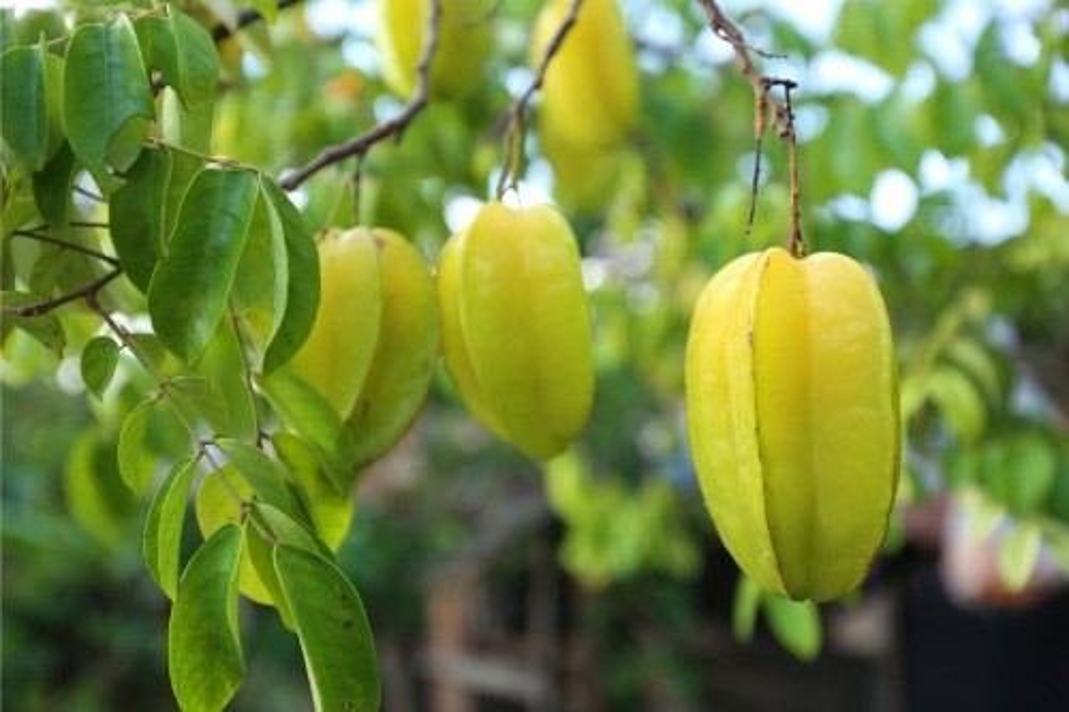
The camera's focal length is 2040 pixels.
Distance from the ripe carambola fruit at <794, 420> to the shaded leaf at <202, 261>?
19.0 cm
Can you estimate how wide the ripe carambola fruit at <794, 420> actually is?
6.4 cm
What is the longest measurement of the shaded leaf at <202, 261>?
5.8 cm
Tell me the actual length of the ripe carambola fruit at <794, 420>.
10.9 cm
